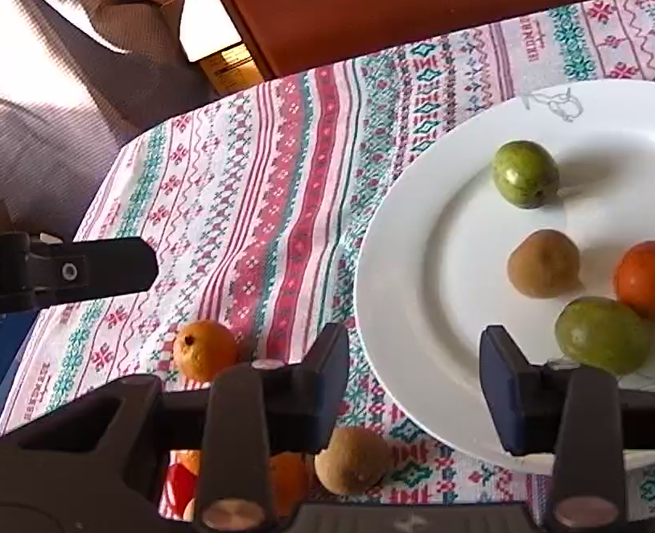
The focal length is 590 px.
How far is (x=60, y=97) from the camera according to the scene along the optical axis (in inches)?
21.88

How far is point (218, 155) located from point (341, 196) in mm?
128

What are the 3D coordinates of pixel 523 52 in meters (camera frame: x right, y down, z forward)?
(0.120, -0.131, 0.339)

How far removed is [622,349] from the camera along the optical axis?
0.183 m

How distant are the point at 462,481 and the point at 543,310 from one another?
0.251ft

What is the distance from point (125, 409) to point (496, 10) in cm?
36.1

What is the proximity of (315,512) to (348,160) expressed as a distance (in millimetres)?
303

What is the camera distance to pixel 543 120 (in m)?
0.286

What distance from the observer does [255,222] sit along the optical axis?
35.5 cm

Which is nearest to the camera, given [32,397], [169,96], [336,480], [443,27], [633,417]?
[633,417]

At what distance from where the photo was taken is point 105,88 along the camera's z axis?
57.2 cm

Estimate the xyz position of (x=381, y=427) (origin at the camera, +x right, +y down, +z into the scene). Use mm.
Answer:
(21, 65, 235)

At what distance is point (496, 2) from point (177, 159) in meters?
0.256

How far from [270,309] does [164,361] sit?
65 mm

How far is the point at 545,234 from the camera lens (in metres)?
0.223

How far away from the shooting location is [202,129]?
0.432m

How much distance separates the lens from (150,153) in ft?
1.489

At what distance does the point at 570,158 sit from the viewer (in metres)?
0.270

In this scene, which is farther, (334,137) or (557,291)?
(334,137)

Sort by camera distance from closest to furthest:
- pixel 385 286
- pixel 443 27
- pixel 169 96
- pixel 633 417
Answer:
1. pixel 633 417
2. pixel 385 286
3. pixel 443 27
4. pixel 169 96

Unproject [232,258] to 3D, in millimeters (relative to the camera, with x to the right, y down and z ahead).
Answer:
(-54, -4, 339)

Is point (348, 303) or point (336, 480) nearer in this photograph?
point (336, 480)
